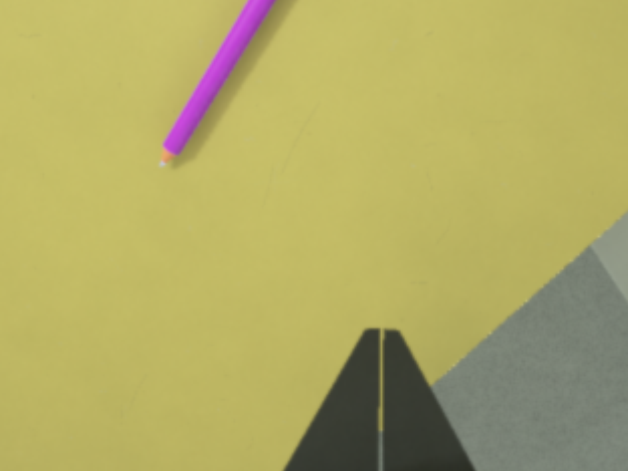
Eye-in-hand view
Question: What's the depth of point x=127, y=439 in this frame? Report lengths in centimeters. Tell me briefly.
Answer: From the lens, point x=127, y=439 is about 32.9 cm away.

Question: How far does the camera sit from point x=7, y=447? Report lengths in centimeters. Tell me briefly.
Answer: By my estimate, point x=7, y=447 is 35.0 cm from the camera.

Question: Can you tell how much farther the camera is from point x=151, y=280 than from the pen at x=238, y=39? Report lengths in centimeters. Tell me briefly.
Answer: Depth-wise, point x=151, y=280 exceeds the pen at x=238, y=39 by 7.1 cm.

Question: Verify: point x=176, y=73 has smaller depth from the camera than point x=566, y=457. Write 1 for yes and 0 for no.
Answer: 1

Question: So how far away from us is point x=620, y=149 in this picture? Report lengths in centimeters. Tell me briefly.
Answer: The picture puts point x=620, y=149 at a depth of 19.4 cm.

